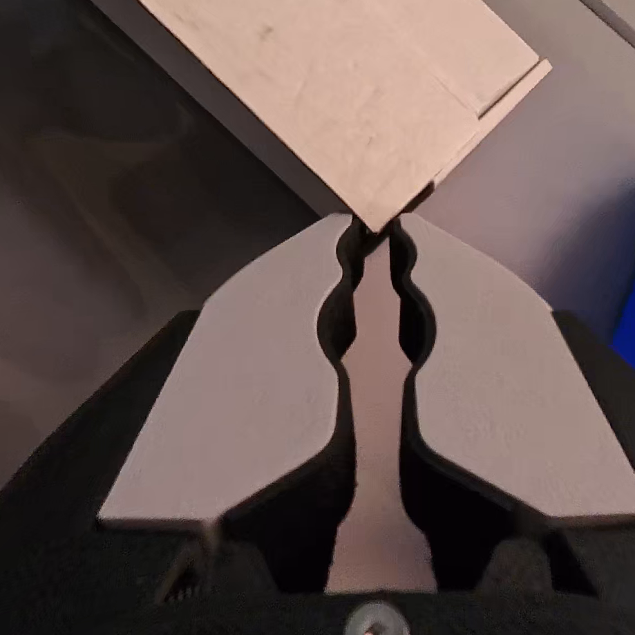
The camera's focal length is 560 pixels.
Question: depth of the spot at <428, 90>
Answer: 142 mm

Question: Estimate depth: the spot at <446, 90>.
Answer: 146 mm

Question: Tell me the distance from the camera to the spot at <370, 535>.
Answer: 179 mm

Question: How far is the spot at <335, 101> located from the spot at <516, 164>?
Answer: 166 mm

